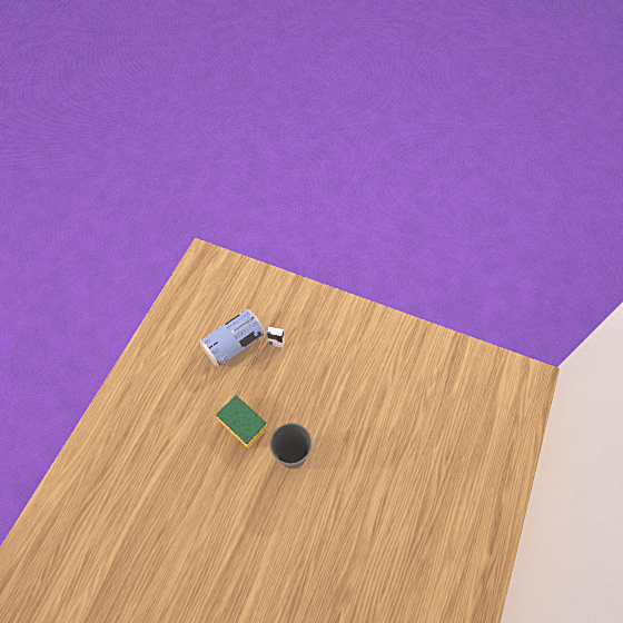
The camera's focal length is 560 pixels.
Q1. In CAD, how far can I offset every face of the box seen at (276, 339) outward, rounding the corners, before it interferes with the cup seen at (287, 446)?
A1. about 191 mm

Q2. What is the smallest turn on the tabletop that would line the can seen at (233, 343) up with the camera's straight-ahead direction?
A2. about 53 deg

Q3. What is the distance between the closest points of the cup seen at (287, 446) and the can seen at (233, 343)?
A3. about 198 mm

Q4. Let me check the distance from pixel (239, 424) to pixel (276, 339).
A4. about 191 mm

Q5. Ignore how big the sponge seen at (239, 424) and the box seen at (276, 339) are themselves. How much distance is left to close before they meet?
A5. about 137 mm

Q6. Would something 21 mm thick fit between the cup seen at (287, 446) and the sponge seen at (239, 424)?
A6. yes

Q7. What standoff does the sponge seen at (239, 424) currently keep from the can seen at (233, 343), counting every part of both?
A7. about 76 mm

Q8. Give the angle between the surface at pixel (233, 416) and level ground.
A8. about 0 deg

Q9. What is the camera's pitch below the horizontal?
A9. about 62 deg

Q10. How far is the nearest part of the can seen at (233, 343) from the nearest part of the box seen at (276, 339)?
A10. about 11 mm

